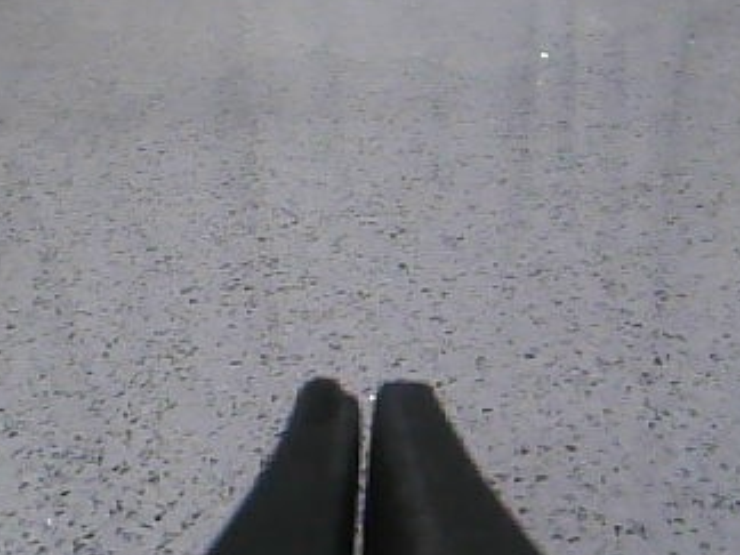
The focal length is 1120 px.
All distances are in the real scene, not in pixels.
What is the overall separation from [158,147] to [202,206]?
0.227 feet

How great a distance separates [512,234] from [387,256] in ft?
0.142

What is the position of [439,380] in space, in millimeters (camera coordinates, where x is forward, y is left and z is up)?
(301, -18, -27)

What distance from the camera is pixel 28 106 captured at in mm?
528

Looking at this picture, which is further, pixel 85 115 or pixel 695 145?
pixel 85 115

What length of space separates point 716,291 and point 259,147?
202 millimetres

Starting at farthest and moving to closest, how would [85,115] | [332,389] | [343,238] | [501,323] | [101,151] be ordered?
[85,115] → [101,151] → [343,238] → [501,323] → [332,389]

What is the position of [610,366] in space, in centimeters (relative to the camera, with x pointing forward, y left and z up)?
(30.2, -6.3, -2.3)

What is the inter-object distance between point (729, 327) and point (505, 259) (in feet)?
0.241

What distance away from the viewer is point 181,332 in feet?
1.092

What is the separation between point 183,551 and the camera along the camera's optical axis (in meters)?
0.251

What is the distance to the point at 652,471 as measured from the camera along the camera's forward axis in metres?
0.264

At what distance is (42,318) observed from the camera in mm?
346

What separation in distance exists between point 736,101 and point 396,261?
0.629 ft

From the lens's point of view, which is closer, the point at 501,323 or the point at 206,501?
the point at 206,501

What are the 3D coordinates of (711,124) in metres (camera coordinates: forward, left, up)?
(0.446, -0.136, 0.061)

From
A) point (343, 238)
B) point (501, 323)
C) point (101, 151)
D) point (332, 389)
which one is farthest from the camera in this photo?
point (101, 151)

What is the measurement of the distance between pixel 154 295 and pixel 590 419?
14.3 cm

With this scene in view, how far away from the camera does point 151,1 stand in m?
0.695

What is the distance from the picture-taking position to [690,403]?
0.285 meters

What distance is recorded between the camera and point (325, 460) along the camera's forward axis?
0.096 meters

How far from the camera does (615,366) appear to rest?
30.1 cm

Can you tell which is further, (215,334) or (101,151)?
(101,151)
